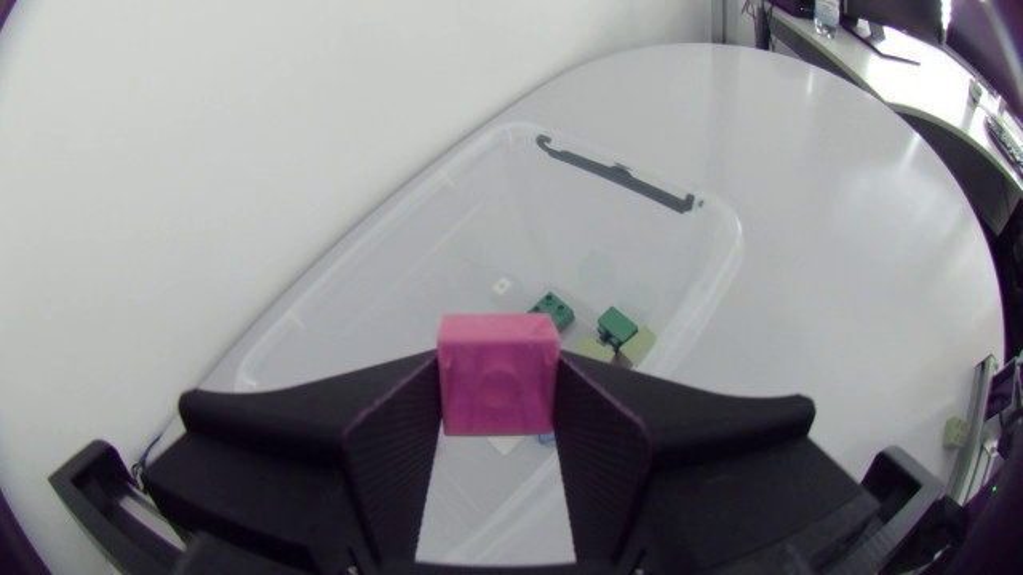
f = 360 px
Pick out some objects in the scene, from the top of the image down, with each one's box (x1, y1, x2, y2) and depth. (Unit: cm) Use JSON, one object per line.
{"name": "clear plastic bin", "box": [201, 125, 742, 564], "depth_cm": 29.1}
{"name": "green block", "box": [529, 292, 574, 332], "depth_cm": 32.4}
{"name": "green block", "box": [598, 307, 638, 350], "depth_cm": 28.8}
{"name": "green block", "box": [619, 327, 655, 366], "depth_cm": 27.4}
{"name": "green block", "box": [574, 337, 615, 363], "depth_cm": 28.6}

